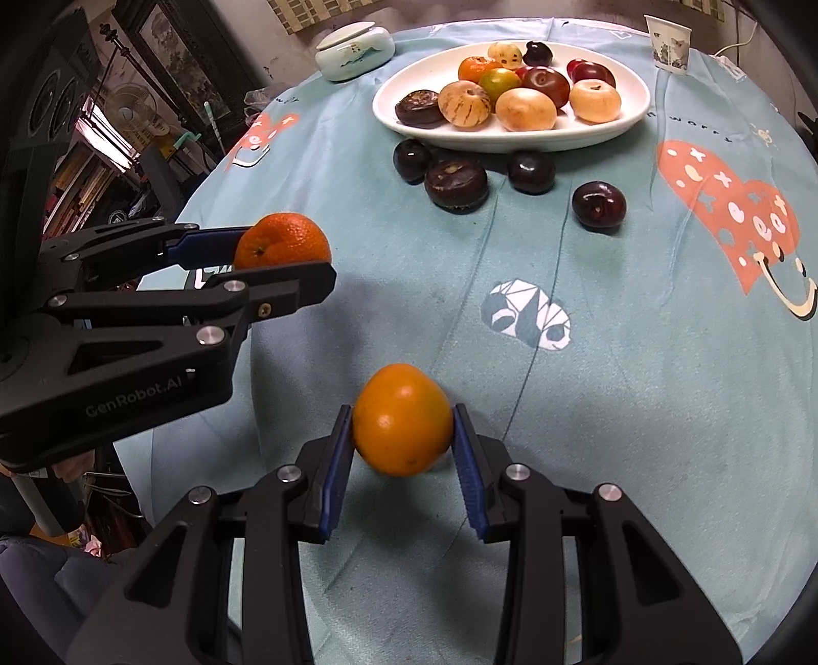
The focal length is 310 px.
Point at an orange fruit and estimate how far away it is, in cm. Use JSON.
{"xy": [402, 414], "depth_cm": 10.0}
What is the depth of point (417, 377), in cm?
11.1
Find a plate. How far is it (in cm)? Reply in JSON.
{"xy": [435, 70], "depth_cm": 26.5}
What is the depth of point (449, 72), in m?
0.264
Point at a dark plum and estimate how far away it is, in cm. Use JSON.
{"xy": [600, 206], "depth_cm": 13.3}
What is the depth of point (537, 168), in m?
0.161
